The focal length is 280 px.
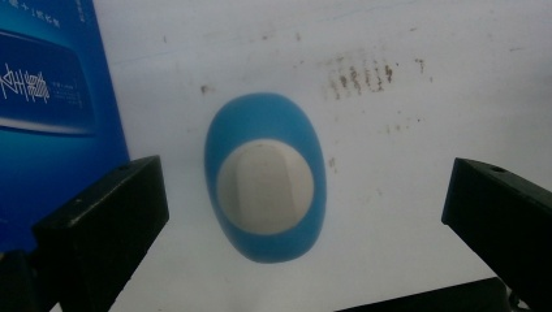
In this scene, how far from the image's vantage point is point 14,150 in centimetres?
15.4

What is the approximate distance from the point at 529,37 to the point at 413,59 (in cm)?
11.7

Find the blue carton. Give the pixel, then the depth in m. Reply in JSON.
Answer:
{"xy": [52, 109], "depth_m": 0.184}

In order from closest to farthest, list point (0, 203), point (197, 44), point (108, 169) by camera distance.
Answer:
point (0, 203), point (108, 169), point (197, 44)

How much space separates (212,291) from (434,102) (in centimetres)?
30.0

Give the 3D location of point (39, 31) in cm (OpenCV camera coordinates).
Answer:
(-15.5, -8.2, 18.4)

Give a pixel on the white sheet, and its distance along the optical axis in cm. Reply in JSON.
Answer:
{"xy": [418, 91], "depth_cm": 28.0}

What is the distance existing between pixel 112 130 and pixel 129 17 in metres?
0.107

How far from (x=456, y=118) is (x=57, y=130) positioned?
1.123 feet

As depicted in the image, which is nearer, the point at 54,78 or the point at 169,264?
the point at 54,78

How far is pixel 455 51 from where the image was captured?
0.276 m

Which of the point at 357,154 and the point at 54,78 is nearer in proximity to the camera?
the point at 54,78

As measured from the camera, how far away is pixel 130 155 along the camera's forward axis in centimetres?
27.6

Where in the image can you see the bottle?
[266, 177]

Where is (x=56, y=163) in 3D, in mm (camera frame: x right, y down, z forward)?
(-143, 4, 182)

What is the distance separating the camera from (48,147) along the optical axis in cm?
17.7

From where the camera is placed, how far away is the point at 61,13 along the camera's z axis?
0.685 feet

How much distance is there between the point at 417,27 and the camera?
0.891ft

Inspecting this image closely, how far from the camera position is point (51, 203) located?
0.174 metres

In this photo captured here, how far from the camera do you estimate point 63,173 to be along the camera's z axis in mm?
186
